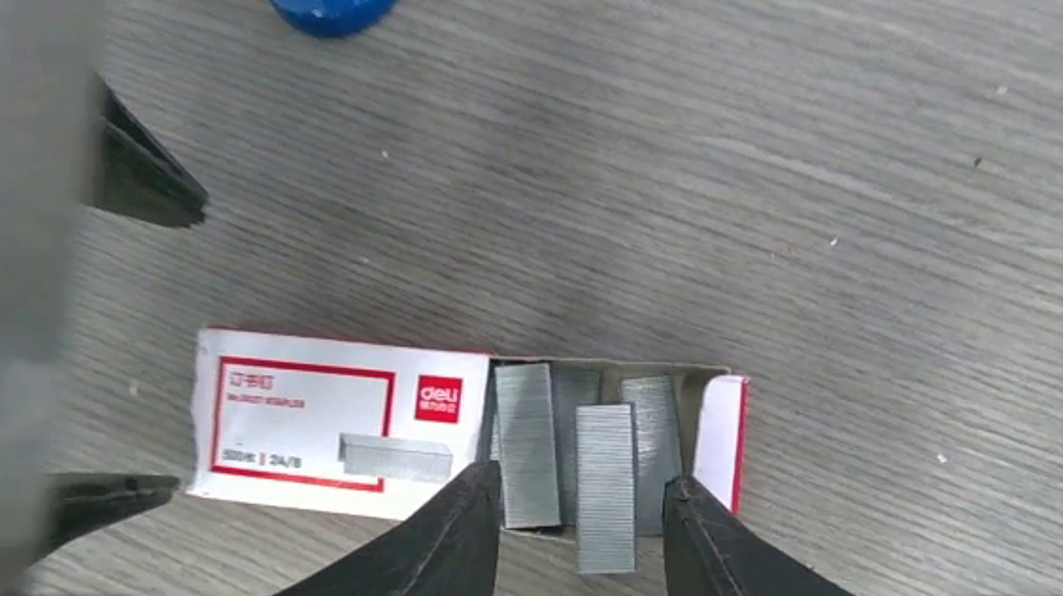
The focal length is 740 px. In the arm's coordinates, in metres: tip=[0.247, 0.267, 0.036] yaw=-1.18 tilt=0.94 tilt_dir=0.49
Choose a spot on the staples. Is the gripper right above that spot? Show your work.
Staples: at (607, 485)
Where the gripper would land: (584, 485)
Gap right in the image: about 0.004 m
Gap up in the image: about 0.000 m
Image right, in the arm's axes = (cos(yaw), sin(yaw)) = (cos(-1.18), sin(-1.18)) = (0.381, -0.925)
Image up, in the arm's axes = (-sin(yaw), cos(yaw)) = (0.925, 0.381)
Move = gap right * image right + gap up * image up = 0.004 * (0.381, -0.925) + 0.000 * (0.925, 0.381) = (0.002, -0.004) m
Target = tip + move = (0.247, 0.267) + (0.002, -0.004) = (0.249, 0.263) m
Length of the move = sqrt(0.002^2 + (-0.004)^2) = 0.004 m
Lined up (within 0.02 m)? 0.004 < 0.02, so yes
